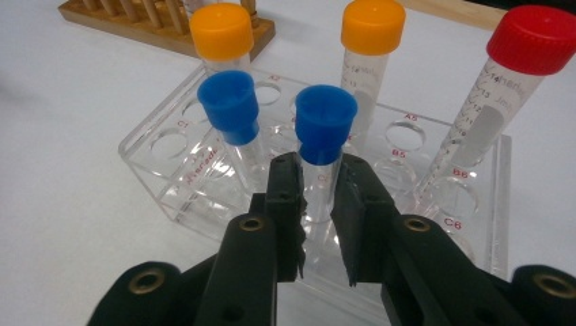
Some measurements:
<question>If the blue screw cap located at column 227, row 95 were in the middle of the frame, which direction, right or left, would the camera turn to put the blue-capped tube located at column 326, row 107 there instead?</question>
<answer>right</answer>
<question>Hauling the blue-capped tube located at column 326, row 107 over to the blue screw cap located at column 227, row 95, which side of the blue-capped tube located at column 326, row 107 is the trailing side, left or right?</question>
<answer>right</answer>
